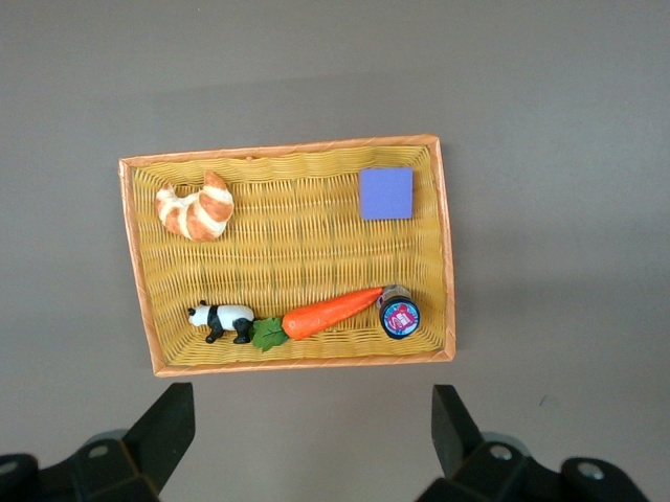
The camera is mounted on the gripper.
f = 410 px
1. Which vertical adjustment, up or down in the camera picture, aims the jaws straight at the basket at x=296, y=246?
Up.
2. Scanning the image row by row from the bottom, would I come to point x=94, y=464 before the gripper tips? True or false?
True.
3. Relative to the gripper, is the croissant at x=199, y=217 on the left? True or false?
True.
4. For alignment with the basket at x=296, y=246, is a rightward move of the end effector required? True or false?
False.
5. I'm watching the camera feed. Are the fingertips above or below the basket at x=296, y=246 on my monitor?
Below.
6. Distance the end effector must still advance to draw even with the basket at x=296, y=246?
~399 mm.
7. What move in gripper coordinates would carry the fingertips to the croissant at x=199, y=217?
165 mm to the left, then 80 mm up, then 353 mm forward.
